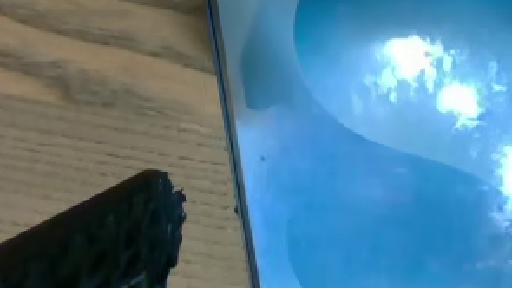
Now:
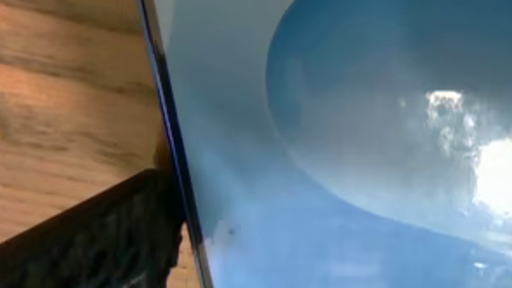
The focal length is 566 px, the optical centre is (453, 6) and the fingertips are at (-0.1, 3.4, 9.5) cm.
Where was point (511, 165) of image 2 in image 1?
[471, 99]
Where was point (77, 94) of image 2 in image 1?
[121, 58]
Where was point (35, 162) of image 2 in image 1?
[89, 116]
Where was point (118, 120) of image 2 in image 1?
[153, 79]
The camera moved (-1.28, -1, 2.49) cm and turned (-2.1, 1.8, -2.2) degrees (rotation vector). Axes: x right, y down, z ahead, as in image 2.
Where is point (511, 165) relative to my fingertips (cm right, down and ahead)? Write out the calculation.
Same point in image 1: (471, 99)
Lens distortion: small
Corrected for the turn = (471, 99) rotated by (2.1, -1.8, 2.2) degrees = (450, 78)
Shift in y = 78 - 165 = -87 px
Pixels from centre = 78 - 6 = 72 px
Depth = (focal length * move down - pixels from centre * move ahead) / shift = (566 * (-1) - 72 * 2.49) / (-87) = (-566 - 179.28) / (-87) = -745.28 / (-87) = 8.6 cm
Right of the camera = (x - centre x) * depth / focal length = (511 - 453) * 8.6 / 566 = 0.9 cm
Down from the camera = (y - centre y) * depth / focal length = (165 - 6) * 8.6 / 566 = 2.4 cm
From the fingertips = (right, down, depth) - fingertips = (0.9, 2.4, 8.6) - (-0.1, 3.4, 9.5) = (1.0, -1.0, -0.9) cm
Is that point where the fingertips would close? maybe
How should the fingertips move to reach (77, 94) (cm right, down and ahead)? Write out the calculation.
Same point in image 1: (121, 58)
Lens distortion: small
Corrected for the turn = (121, 58) rotated by (2.1, -1.8, 2.2) degrees = (96, 25)
Shift in y = 25 - 94 = -69 px
Pixels from centre = 25 - 6 = 19 px
Depth = (focal length * move down - pixels from centre * move ahead) / shift = (566 * (-1) - 19 * 2.49) / (-69) = (-566 - 47.31) / (-69) = -613.31 / (-69) = 8.9 cm
Right of the camera = (x - centre x) * depth / focal length = (77 - 453) * 8.9 / 566 = -5.9 cm
Down from the camera = (y - centre y) * depth / focal length = (94 - 6) * 8.9 / 566 = 1.4 cm
From the fingertips = (right, down, depth) - fingertips = (-5.9, 1.4, 8.9) - (-0.1, 3.4, 9.5) = (-5.8, -2.0, -0.6) cm
Is that point where the fingertips would close? no
